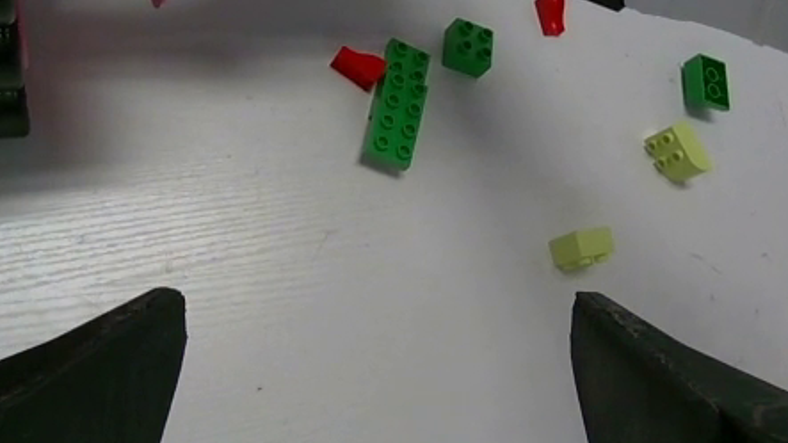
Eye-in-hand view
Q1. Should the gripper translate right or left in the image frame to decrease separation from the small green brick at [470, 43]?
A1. Right.

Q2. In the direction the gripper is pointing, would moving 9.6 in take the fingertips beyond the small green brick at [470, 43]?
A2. No.

